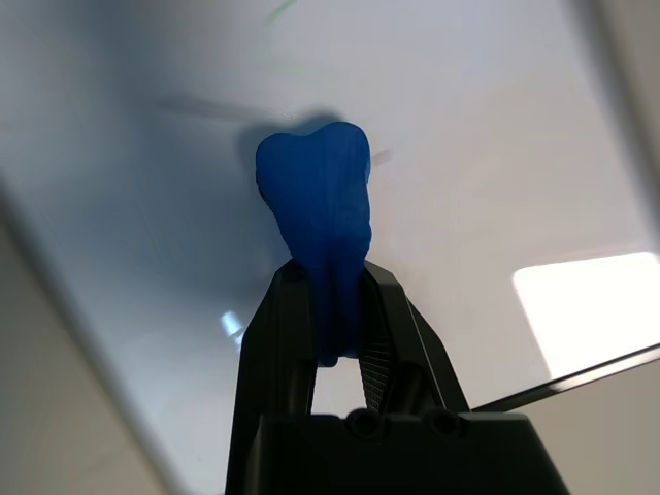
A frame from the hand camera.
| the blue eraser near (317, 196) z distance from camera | 0.125 m |
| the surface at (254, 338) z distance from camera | 0.091 m |
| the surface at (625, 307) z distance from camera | 0.185 m |
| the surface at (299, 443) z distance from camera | 0.061 m |
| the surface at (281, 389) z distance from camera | 0.079 m |
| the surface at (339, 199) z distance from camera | 0.127 m |
